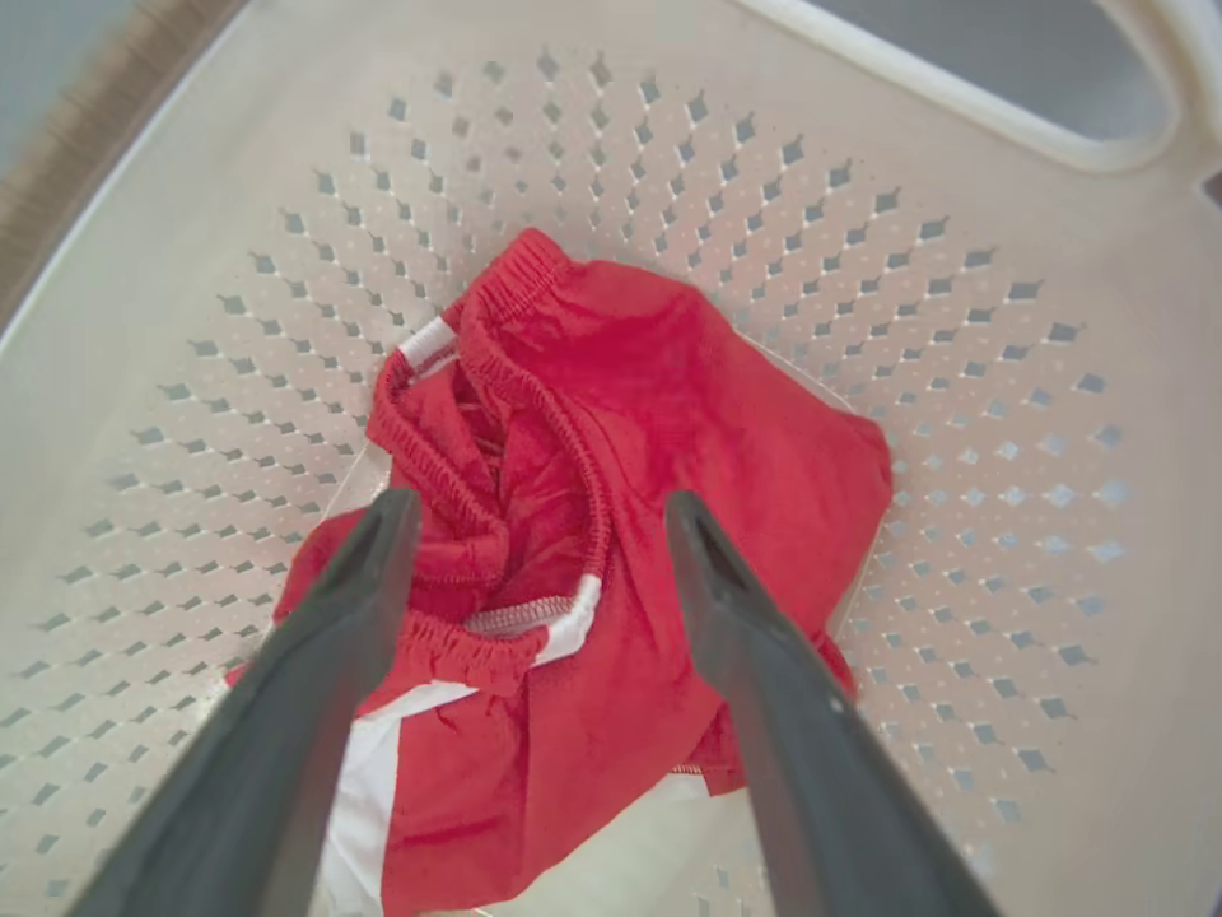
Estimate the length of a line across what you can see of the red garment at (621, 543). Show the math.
Physical size ≈ 18.2 cm
Edges: (591, 834), (649, 272)
Apparent size = √((649 − 591)² + (834 − 272)²) = 565 px
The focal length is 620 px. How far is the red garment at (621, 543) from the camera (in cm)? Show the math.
Depth = focal length × physical size / apparent size = 620 × 18.2 / 565 = 20.0 cm
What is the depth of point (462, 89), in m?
0.148
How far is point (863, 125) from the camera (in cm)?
13.0
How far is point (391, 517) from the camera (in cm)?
10.2
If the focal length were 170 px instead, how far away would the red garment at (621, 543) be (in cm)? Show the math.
Depth = focal length × physical size / apparent size = 170 × 18.2 / 565 = 5.5 cm
